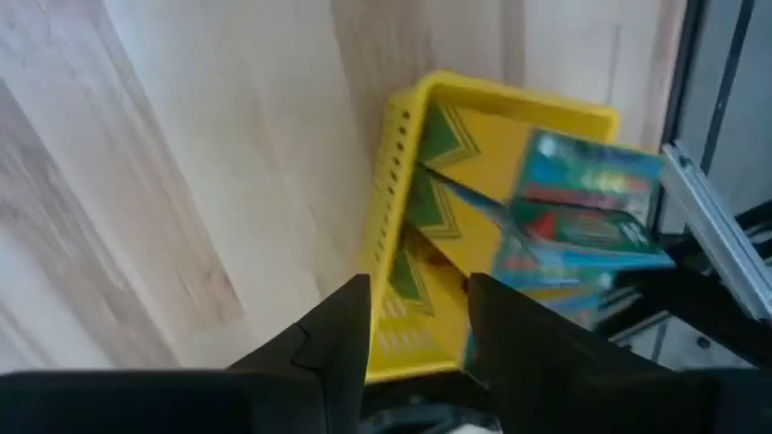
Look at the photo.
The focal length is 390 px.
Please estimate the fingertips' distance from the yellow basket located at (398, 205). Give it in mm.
About 61 millimetres
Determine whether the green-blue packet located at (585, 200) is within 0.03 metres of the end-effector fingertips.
No
